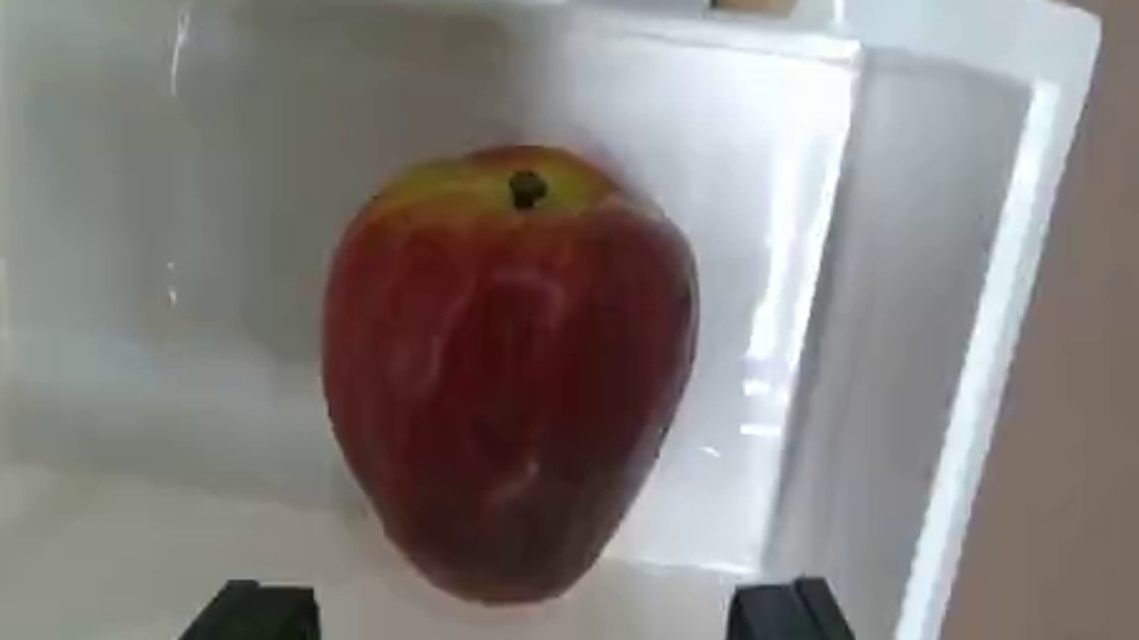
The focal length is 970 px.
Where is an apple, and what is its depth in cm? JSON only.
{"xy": [510, 302], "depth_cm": 15.6}
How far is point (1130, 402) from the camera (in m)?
0.23
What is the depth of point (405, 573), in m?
0.23
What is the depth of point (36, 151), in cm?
22.5
